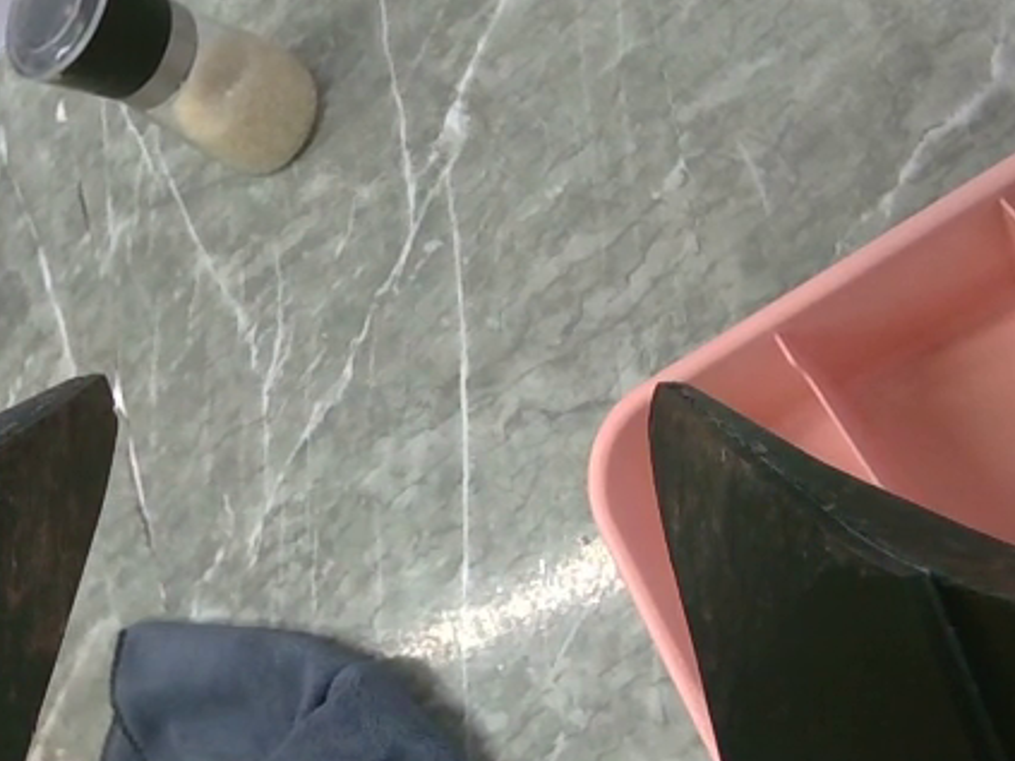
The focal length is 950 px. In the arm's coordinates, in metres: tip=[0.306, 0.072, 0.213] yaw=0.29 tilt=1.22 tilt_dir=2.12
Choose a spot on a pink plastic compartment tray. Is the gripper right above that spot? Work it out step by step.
Pink plastic compartment tray: at (970, 363)
Going straight down, the gripper lands at: (760, 478)
Error right in the image ≈ 0.065 m
Error up in the image ≈ 0.031 m
Image right, in the arm's axes = (cos(yaw), sin(yaw)) = (cos(0.29), sin(0.29)) = (0.958, 0.286)
Image up, in the arm's axes = (-sin(yaw), cos(yaw)) = (-0.286, 0.958)
Move = error right × image right + error up × image up = 0.065 × (0.958, 0.286) + 0.031 × (-0.286, 0.958) = (0.053, 0.048) m
New position = tip + move = (0.306, 0.072) + (0.053, 0.048) = (0.359, 0.120) m
Distance to move = √(0.053² + 0.048²) = 0.072 m
Lined up (within 0.02 m)? 0.072 ≥ 0.02, so no
